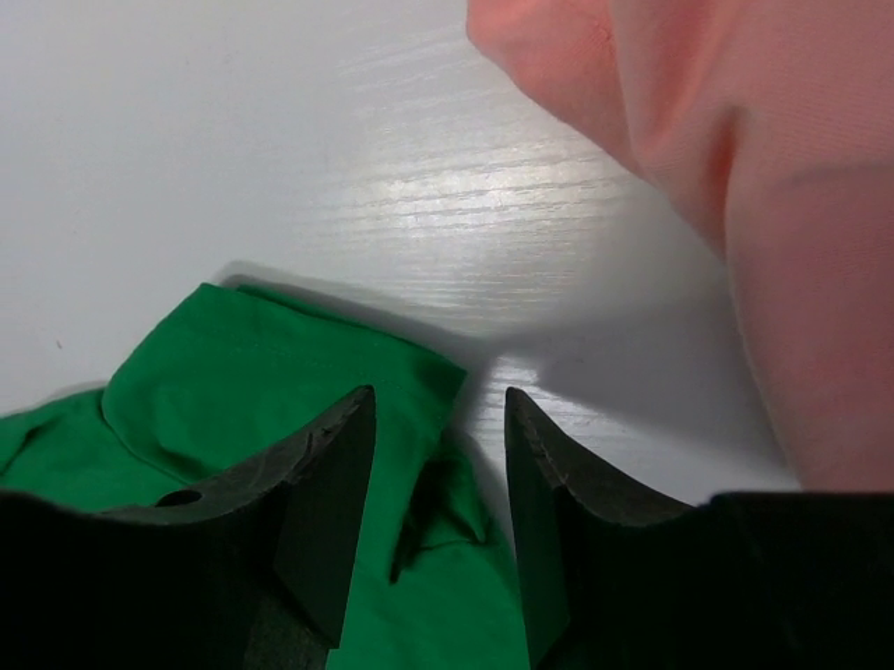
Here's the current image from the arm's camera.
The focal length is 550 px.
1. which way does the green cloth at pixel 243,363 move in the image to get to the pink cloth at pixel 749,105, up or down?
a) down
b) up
b
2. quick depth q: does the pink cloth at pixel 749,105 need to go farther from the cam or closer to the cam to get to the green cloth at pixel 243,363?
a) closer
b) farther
b
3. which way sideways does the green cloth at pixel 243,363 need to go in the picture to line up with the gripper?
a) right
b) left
a
